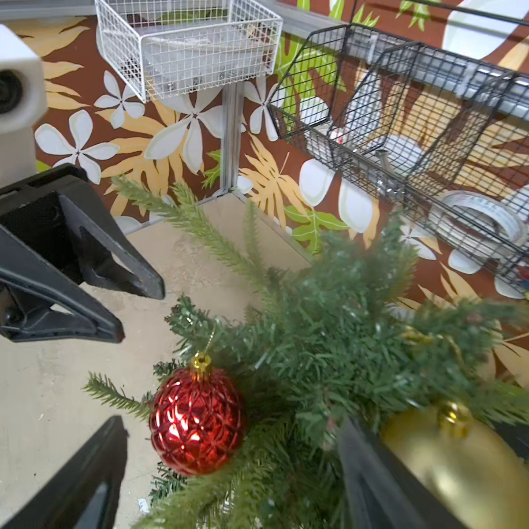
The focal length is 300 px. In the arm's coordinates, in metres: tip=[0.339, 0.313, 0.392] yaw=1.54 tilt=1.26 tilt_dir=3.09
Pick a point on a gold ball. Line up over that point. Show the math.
Gold ball: pixel (464, 463)
Where the gripper would land: (222, 494)
Gap right in the picture: about 0.092 m
Gap up in the picture: about 0.000 m
Picture right, in the arm's axes = (cos(yaw), sin(yaw)) = (cos(1.54), sin(1.54)) = (0.031, 1.000)
Picture up, in the arm's axes = (-sin(yaw), cos(yaw)) = (-1.000, 0.031)
Move = gap right * picture right + gap up * picture up = 0.092 * (0.031, 1.000) + 0.000 * (-1.000, 0.031) = (0.003, 0.092) m
New position = tip + move = (0.339, 0.313) + (0.003, 0.092) = (0.342, 0.405) m
Distance to move = sqrt(0.003^2 + 0.092^2) = 0.092 m
Already lined up (within 0.02 m)? 0.092 >= 0.02, so no
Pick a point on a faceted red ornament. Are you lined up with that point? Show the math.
Faceted red ornament: pixel (197, 419)
Where the gripper would land: (222, 494)
Gap right in the picture: about -0.015 m
Gap up in the picture: about 0.023 m
Picture right, in the arm's axes = (cos(yaw), sin(yaw)) = (cos(1.54), sin(1.54)) = (0.031, 1.000)
Picture up, in the arm's axes = (-sin(yaw), cos(yaw)) = (-1.000, 0.031)
Move = gap right * picture right + gap up * picture up = -0.015 * (0.031, 1.000) + 0.023 * (-1.000, 0.031) = (-0.023, -0.014) m
New position = tip + move = (0.339, 0.313) + (-0.023, -0.014) = (0.316, 0.299) m
Distance to move = sqrt((-0.023)^2 + (-0.014)^2) = 0.027 m
Lined up (within 0.02 m)? 0.027 >= 0.02, so no
